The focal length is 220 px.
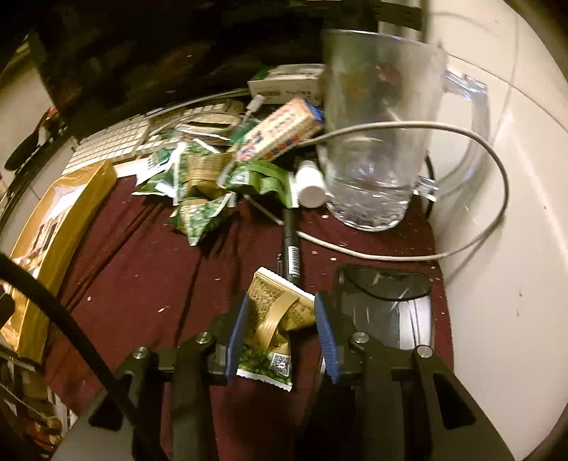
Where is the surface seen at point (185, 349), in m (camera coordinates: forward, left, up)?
(0.067, 0.035, -0.040)

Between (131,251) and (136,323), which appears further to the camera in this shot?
(131,251)

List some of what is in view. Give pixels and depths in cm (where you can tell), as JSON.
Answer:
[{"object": "cracker pack", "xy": [280, 131], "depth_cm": 17.6}, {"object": "phone", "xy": [383, 290], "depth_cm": 13.5}, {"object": "white cable", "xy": [504, 172]}, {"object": "white bottle", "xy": [309, 184], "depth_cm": 17.3}, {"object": "black marker", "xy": [292, 248], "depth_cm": 15.4}, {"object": "clear plastic jug", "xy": [376, 135]}]

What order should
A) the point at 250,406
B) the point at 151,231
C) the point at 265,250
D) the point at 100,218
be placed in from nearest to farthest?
the point at 250,406 → the point at 265,250 → the point at 151,231 → the point at 100,218

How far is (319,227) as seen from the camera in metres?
0.178

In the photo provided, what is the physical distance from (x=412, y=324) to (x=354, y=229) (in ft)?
0.292

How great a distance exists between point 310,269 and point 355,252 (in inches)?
1.45

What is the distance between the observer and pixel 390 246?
0.161m

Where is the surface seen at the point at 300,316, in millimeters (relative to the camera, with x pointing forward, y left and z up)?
(110, -10, -40)

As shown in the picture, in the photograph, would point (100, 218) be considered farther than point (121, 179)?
No

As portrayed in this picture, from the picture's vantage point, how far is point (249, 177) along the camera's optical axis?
15.9cm

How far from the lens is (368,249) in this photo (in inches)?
6.40

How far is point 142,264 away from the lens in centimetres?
17.1

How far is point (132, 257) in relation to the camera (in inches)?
6.95

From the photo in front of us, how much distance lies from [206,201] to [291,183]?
0.075 meters

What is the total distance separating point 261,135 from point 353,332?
0.185 m

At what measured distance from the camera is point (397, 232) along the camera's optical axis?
168 millimetres

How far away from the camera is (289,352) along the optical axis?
0.104 metres
